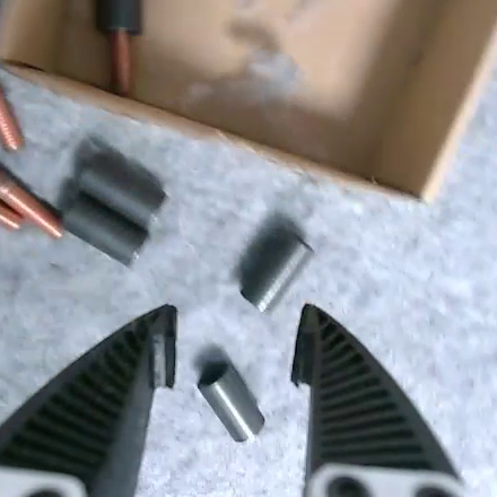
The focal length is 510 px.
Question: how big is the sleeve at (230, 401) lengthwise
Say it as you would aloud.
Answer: four centimetres

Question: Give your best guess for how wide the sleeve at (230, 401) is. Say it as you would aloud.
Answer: two centimetres

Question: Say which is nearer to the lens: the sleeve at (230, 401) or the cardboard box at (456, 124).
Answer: the cardboard box

